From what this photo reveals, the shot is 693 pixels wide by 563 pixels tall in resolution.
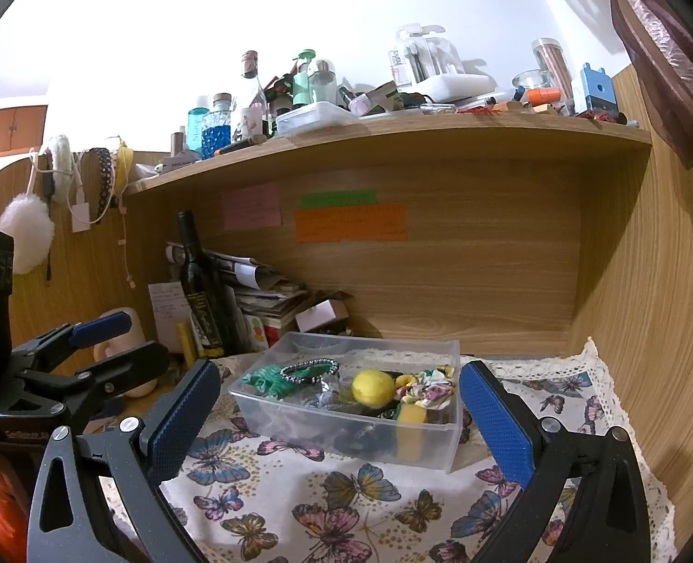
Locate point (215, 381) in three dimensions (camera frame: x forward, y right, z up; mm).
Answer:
(104, -53, -41)

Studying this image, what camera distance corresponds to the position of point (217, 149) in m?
0.320

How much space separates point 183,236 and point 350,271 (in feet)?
0.919

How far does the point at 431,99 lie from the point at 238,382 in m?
0.363

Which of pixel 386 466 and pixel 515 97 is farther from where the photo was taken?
pixel 386 466

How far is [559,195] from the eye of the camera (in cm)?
34.1

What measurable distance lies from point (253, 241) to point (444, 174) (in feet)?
1.209

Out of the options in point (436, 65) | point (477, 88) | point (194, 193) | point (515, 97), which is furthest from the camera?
point (194, 193)

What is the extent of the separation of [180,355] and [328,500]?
40.2 cm

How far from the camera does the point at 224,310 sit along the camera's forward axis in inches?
16.60

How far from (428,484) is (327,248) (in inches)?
15.39

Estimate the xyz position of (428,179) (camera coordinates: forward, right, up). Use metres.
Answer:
(0.411, 0.126, 0.157)

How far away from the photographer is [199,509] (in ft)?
0.597

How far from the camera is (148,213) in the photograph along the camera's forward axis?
0.431 m

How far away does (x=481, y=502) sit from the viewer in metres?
0.180

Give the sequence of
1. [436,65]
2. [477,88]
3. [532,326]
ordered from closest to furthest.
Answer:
[477,88], [436,65], [532,326]

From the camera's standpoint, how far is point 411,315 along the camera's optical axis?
18.81 inches

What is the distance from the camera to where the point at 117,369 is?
0.294 feet

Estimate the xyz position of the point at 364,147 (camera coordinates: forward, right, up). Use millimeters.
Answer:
(283, 20, 143)

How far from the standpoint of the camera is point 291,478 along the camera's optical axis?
0.235 meters

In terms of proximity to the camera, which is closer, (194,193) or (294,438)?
(294,438)

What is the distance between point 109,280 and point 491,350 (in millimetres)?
662

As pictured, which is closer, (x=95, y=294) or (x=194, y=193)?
(x=95, y=294)
